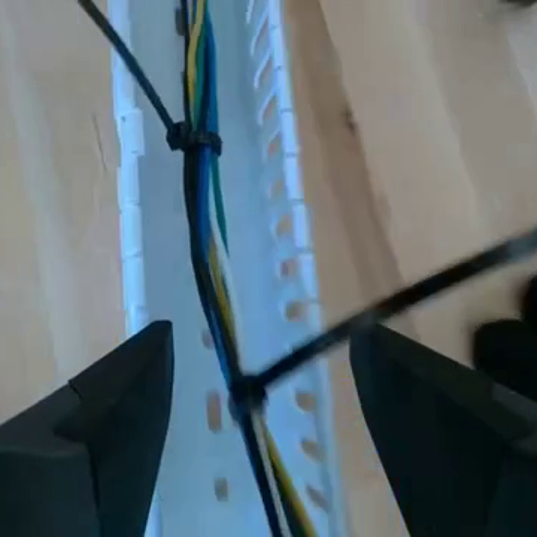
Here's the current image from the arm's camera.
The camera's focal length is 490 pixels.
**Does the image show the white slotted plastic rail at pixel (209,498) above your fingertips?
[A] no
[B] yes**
[A] no

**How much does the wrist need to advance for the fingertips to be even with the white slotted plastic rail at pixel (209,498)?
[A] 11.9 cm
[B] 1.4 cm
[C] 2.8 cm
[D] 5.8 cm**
[C] 2.8 cm

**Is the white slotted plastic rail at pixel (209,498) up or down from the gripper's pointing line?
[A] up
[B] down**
[B] down

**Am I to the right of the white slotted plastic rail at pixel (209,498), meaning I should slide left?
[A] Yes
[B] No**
[A] Yes

